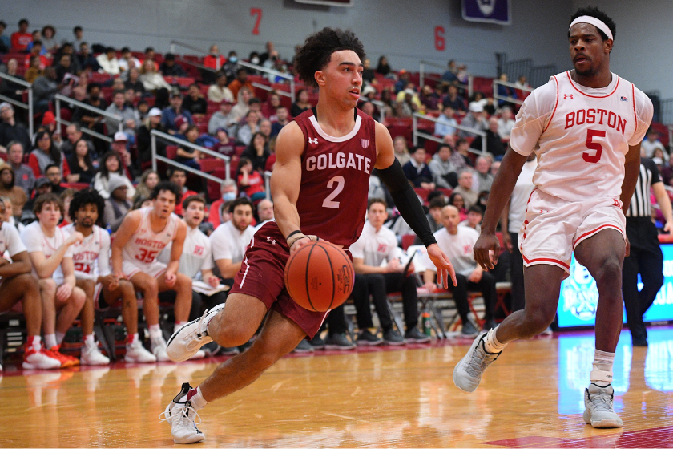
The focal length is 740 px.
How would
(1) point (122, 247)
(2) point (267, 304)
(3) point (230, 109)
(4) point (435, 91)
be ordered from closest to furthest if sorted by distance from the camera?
(2) point (267, 304) < (1) point (122, 247) < (3) point (230, 109) < (4) point (435, 91)

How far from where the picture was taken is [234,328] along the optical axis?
10.9 feet

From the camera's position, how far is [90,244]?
7418mm

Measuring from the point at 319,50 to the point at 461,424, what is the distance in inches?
80.0

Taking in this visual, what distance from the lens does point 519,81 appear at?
2278cm

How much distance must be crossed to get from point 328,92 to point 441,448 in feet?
5.75

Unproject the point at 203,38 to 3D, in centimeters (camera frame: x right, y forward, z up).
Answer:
(-365, 2027, 511)

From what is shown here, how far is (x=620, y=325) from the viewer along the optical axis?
144 inches

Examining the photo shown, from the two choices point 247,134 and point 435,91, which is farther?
point 435,91

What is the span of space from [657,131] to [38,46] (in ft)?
53.6

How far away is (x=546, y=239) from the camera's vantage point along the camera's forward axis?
12.5ft

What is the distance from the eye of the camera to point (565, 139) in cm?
385

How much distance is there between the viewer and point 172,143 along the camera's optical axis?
1291 cm

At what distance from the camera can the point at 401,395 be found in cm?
477

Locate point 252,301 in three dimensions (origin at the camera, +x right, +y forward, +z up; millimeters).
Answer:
(-383, 3367, -350)

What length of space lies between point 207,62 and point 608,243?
1614cm

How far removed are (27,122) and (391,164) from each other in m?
11.3

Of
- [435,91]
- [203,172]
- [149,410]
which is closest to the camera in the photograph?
[149,410]

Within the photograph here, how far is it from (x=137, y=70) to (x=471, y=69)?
40.7 feet

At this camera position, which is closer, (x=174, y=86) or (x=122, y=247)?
(x=122, y=247)

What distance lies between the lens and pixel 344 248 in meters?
3.67

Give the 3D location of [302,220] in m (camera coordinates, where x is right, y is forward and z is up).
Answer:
(-0.17, 3.58, 0.02)

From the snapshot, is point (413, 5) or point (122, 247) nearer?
point (122, 247)
